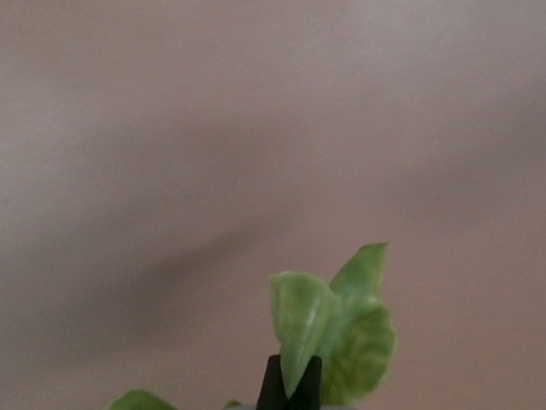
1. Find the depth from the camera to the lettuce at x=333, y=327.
6 inches
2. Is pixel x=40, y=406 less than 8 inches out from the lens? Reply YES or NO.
NO
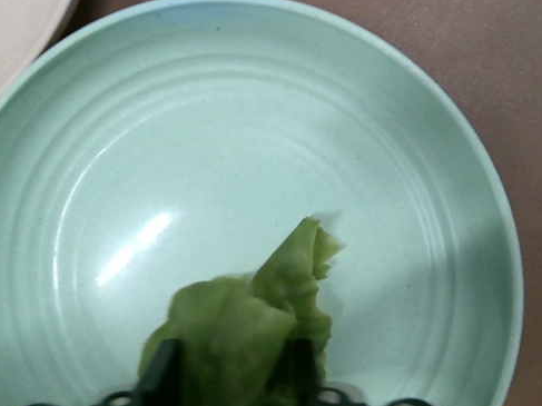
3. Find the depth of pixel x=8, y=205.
6 inches
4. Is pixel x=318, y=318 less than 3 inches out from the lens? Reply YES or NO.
NO
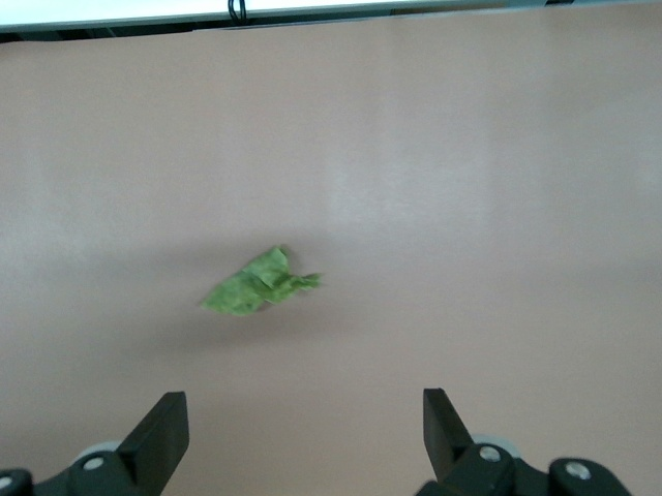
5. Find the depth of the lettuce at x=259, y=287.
19 inches
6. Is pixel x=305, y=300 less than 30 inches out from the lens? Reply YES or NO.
YES
